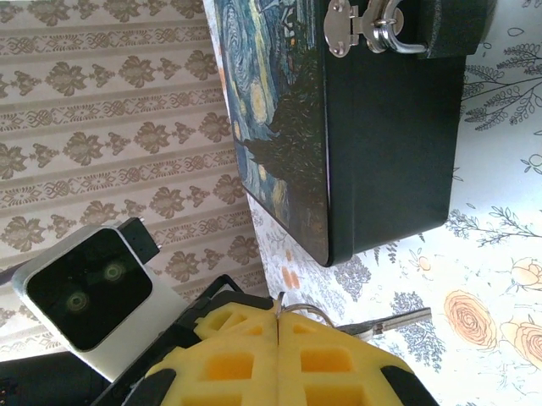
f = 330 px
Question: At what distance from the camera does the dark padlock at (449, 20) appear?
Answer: About 14.2 centimetres.

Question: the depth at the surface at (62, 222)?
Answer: About 64.4 centimetres.

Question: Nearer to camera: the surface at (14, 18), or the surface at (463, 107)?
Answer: The surface at (463, 107).

